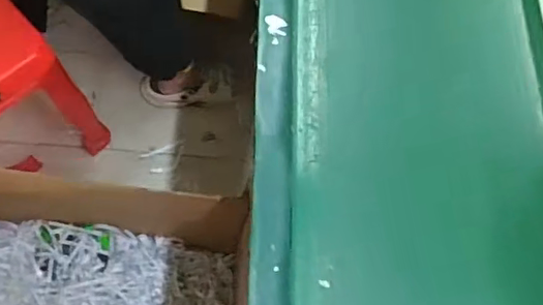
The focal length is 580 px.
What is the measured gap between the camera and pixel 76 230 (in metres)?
1.338

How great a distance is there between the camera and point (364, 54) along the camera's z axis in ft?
2.942

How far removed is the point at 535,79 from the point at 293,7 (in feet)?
1.203

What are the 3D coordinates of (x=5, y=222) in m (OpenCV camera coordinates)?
(-0.643, 0.169, 1.359)

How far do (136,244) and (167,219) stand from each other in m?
0.093

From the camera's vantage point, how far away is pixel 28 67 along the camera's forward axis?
1.115 metres

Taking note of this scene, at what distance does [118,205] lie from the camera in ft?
4.460

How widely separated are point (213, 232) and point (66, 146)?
0.433 m

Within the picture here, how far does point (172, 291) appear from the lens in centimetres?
133.9

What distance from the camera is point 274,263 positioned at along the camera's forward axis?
75.5 centimetres

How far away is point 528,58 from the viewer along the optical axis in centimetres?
89.1

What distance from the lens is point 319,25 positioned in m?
0.897

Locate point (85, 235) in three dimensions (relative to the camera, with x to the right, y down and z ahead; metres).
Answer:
(-0.438, 0.192, 1.337)

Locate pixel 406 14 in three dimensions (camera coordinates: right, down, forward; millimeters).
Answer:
(208, -217, 922)

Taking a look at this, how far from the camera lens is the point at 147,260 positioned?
4.413 feet
